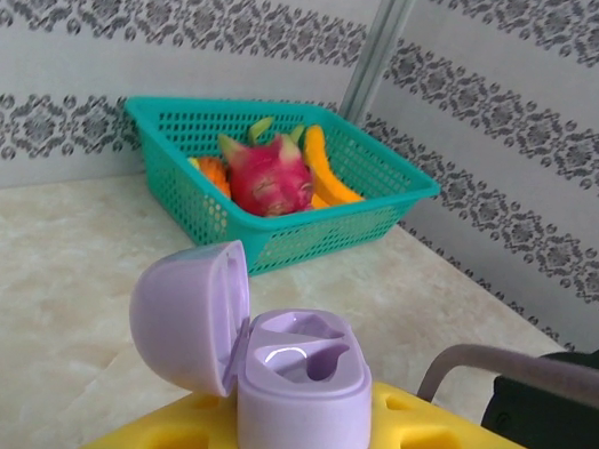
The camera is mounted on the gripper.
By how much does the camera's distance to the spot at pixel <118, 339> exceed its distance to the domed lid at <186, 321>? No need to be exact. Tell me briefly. by 12 inches
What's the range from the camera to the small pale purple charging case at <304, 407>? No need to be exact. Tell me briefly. It's 2 inches away.
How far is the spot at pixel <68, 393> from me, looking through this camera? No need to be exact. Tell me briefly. 12 inches or so.
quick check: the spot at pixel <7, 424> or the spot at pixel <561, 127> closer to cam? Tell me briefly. That would be the spot at pixel <7, 424>.
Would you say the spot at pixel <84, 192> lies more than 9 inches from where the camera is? yes
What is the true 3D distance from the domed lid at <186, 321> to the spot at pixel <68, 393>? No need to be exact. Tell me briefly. They're about 12 inches apart.
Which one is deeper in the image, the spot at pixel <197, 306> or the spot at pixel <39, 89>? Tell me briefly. the spot at pixel <39, 89>
